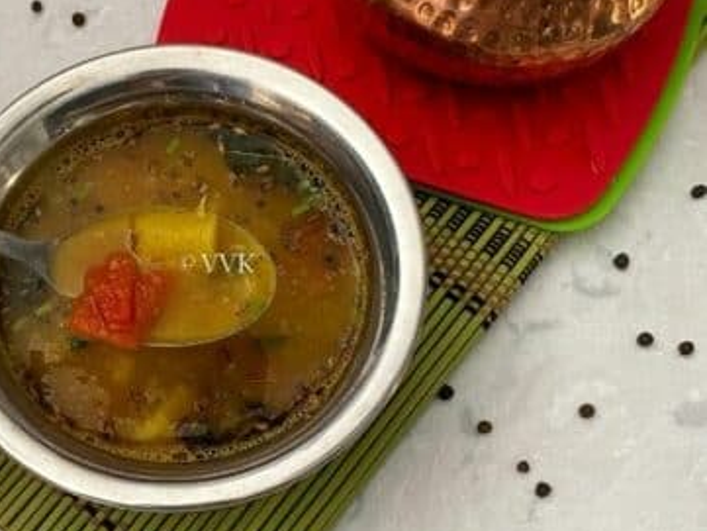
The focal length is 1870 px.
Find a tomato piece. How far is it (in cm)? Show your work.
Location: (118, 302)
Edge pixels: (81, 336), (155, 271)
Apparent size = √((155 - 81)² + (336 - 271)²) = 98 px
Real size ≈ 2.7 cm
Distance from the camera = focal length · real size / apparent size = 1870 · 2.7 / 98 = 51.5 cm
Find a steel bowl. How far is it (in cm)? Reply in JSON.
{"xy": [212, 95], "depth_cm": 53.1}
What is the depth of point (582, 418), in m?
0.55
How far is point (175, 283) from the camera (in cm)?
52.2
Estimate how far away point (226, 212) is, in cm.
53.3
